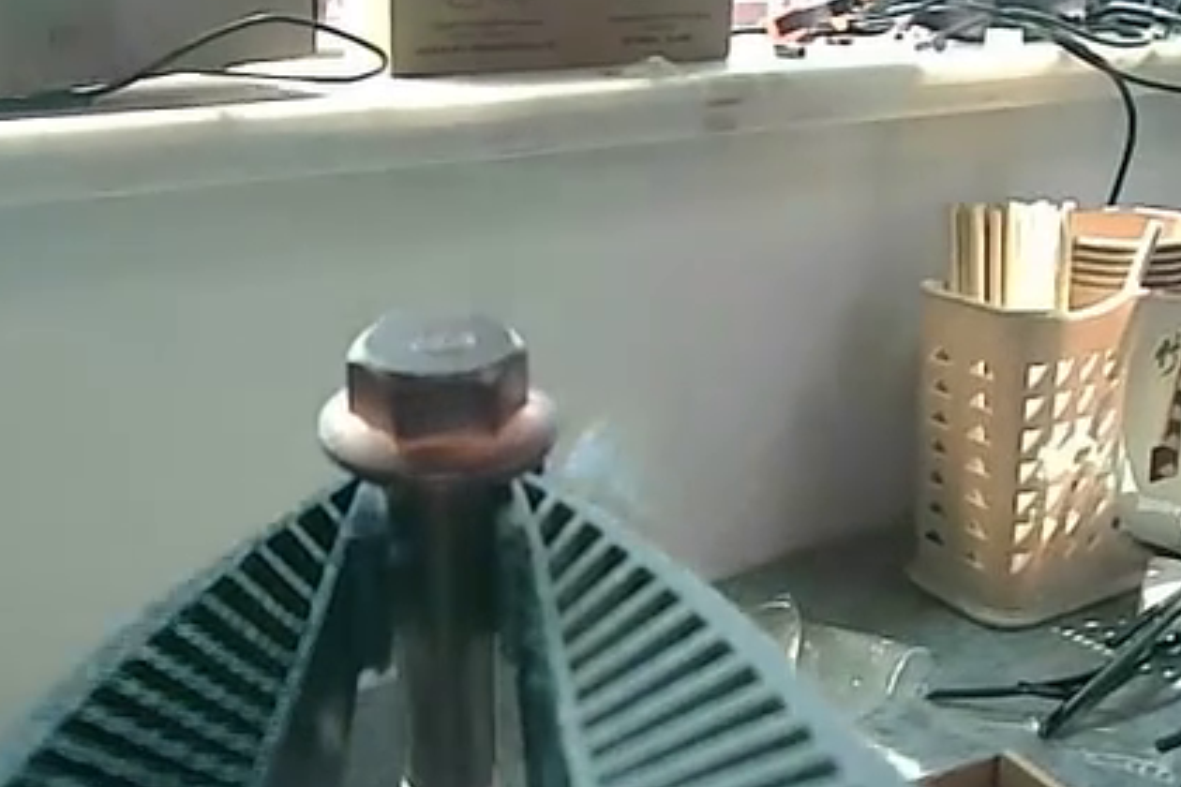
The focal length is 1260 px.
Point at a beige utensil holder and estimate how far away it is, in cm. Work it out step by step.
Position in the image: (1022, 389)
Edge pixels: (1024, 626), (1033, 314)
Span in the image = sqrt((1033 - 1024)**2 + (626 - 314)**2) = 312 px
True span ~ 15.5 cm
Depth = focal length * true span / span in the image = 1260 * 15.5 / 312 = 62.6 cm
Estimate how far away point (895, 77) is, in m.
0.61
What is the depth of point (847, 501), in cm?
70.4
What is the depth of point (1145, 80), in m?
0.68
